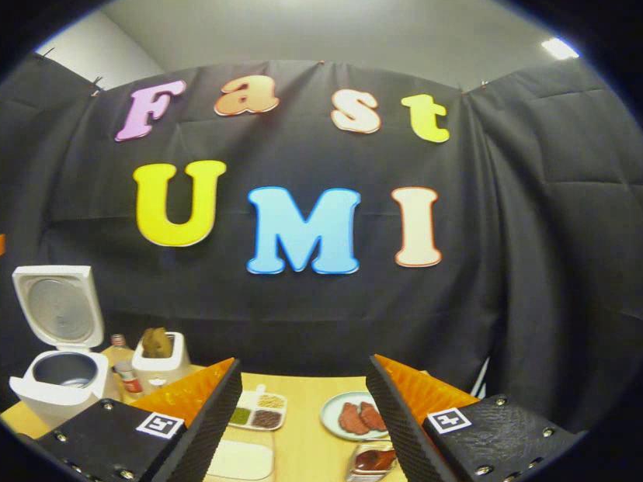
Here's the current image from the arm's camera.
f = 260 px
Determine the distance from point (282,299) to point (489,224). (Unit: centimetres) 79.8
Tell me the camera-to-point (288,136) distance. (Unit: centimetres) 75.9
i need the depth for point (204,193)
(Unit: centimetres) 69.9
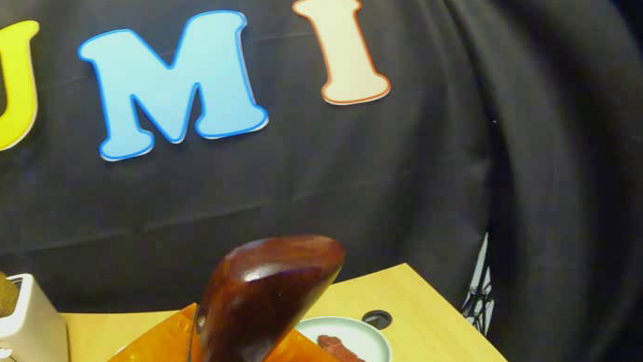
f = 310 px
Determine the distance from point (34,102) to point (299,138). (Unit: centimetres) 56.0
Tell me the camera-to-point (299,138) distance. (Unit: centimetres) 61.9
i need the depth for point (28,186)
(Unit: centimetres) 39.5
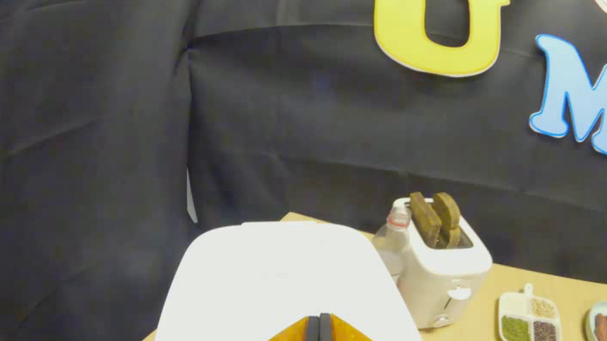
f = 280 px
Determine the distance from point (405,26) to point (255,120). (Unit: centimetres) 48.8
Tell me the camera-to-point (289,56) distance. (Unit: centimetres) 66.1
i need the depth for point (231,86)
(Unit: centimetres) 74.4
